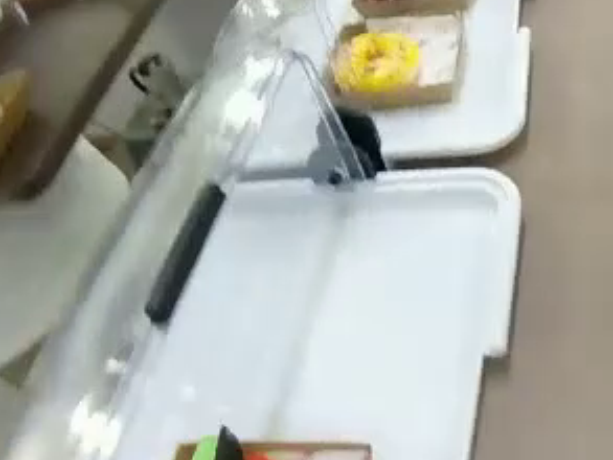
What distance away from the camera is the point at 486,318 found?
1.687 ft

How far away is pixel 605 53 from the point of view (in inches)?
27.75

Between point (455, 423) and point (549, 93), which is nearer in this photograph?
point (455, 423)

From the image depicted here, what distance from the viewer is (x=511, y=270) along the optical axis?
0.536 m

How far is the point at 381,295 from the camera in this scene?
58.4 centimetres

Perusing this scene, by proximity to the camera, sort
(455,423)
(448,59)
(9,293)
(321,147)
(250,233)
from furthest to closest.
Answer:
(9,293) > (448,59) > (250,233) > (321,147) > (455,423)

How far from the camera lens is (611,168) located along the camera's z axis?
60.0 cm

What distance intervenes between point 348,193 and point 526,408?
0.842ft

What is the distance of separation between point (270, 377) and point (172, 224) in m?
0.185

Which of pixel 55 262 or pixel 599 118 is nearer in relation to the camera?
pixel 599 118

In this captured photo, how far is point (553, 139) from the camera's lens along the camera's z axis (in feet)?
2.116

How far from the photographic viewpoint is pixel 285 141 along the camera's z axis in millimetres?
742

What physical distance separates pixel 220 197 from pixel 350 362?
0.622ft

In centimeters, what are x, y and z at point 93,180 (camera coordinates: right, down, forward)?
(-27.6, -6.2, 95.3)

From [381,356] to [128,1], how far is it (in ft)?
1.378

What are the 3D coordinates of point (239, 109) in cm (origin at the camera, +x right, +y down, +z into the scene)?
(-4.4, -7.8, 49.1)

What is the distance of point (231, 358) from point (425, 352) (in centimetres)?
15.5

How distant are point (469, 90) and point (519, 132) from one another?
0.251 feet

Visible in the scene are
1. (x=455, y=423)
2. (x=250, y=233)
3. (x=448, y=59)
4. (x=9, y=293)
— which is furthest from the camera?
(x=9, y=293)

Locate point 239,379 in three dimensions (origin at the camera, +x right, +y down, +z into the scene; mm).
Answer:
(-52, 114, 574)

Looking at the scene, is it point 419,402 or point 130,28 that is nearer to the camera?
point 419,402

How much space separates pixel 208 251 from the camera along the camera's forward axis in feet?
2.241

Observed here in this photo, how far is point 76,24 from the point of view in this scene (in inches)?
28.47
